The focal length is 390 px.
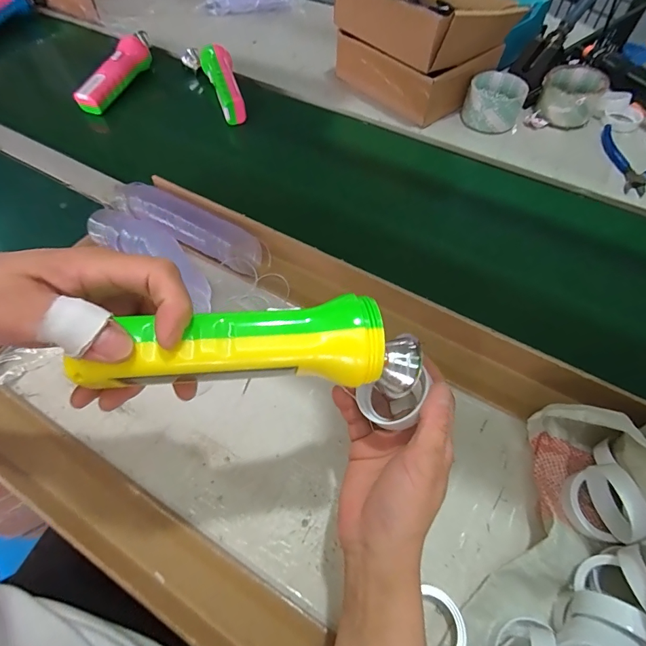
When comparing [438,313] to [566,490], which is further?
[438,313]

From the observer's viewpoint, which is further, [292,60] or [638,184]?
[292,60]

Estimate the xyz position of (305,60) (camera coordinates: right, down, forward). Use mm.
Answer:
(-33, -496, 734)

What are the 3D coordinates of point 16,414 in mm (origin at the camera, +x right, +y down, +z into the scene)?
(-312, 93, 396)

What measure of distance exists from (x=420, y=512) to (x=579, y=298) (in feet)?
1.246

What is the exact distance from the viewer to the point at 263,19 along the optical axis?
32.75 inches

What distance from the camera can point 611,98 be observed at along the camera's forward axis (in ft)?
2.018

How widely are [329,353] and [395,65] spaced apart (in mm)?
559

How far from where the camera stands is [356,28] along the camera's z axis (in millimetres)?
600

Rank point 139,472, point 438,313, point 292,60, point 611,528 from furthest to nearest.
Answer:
point 292,60 > point 438,313 > point 139,472 > point 611,528

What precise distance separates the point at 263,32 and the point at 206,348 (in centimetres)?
88.3

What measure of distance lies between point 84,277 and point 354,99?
62.1cm

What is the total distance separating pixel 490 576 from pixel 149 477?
0.306 meters

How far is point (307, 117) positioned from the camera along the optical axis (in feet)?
2.132

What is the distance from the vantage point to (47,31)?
0.854 meters

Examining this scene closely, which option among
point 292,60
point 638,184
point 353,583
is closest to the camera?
point 353,583

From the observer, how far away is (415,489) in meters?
0.229

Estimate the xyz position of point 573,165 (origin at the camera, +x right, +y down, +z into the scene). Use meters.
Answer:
(0.362, -0.228, 0.563)

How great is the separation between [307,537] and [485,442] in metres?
0.184

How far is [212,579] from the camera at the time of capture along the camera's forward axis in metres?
0.319

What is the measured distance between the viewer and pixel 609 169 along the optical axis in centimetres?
55.2

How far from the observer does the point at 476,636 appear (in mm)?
296

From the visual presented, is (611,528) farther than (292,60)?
No
